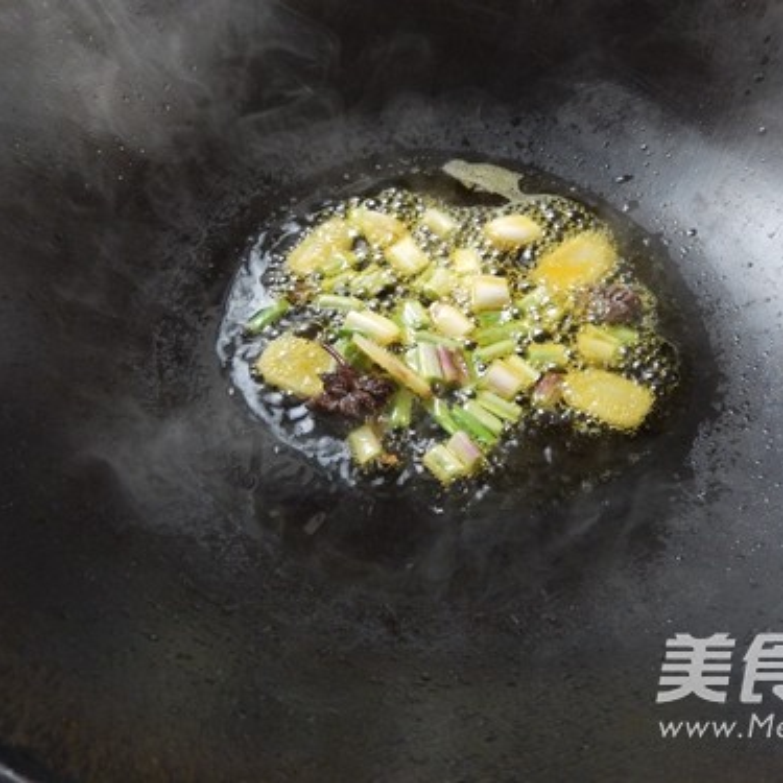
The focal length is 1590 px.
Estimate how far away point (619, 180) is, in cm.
64.2
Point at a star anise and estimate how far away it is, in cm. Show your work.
Position in the image: (349, 391)
Opposite edges: (324, 385), (391, 395)
Size in pixels = √((391 − 324)² + (395 − 385)²) = 68 px
True size ≈ 2.4 cm
Depth = focal length × true size ÷ size in pixels = 1590 × 2.4 ÷ 68 = 56.1 cm
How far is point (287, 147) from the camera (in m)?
0.640
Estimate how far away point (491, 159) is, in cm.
64.9
